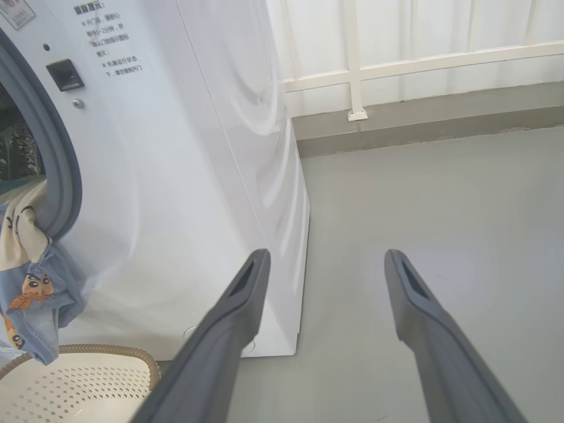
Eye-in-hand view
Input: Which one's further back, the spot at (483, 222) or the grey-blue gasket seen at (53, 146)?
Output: The spot at (483, 222)
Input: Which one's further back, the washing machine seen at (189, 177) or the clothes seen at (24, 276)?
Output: The clothes
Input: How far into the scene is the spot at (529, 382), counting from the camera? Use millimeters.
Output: 333 mm
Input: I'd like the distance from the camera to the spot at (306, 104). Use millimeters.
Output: 979 mm
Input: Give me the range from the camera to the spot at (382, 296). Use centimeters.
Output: 49.7 cm
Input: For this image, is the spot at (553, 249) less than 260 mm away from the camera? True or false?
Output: False
